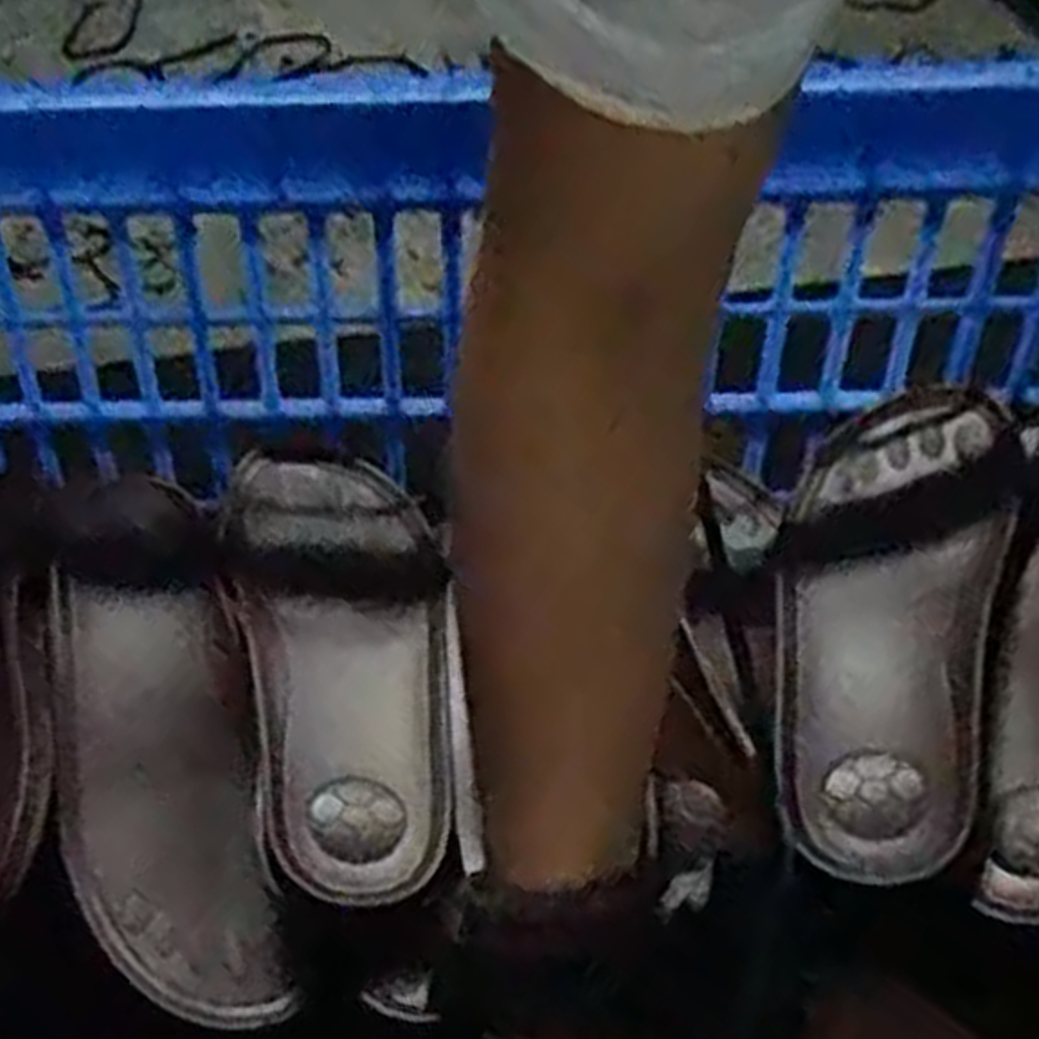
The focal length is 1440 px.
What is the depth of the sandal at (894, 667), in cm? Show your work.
Endpoints: (916, 392), (849, 882)
Real span ≈ 20.9 cm
Apparent span = sqrt((916 - 849)^2 + (882 - 392)^2) = 495 px
Distance = focal length * real span / apparent span = 1440 * 20.9 / 495 = 60.8 cm
